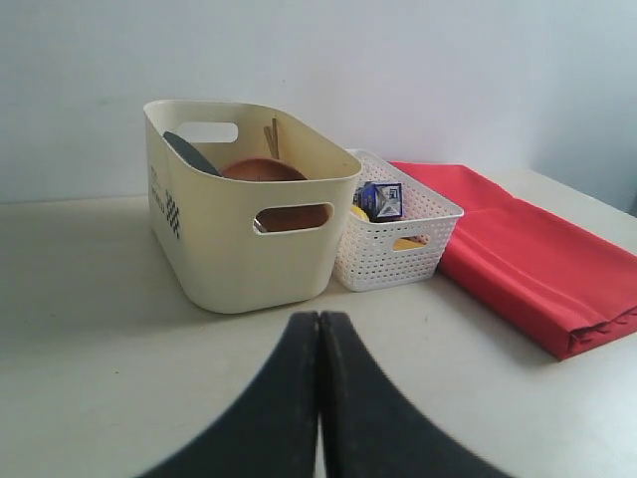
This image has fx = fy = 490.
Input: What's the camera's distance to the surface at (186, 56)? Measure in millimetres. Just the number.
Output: 612
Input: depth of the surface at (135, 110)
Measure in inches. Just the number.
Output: 24.1
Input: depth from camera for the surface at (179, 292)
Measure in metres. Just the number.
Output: 0.480
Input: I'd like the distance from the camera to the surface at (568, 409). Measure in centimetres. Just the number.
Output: 42.5
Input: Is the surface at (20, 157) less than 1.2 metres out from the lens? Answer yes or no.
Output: yes
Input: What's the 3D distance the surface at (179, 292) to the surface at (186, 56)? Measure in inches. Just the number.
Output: 12.0
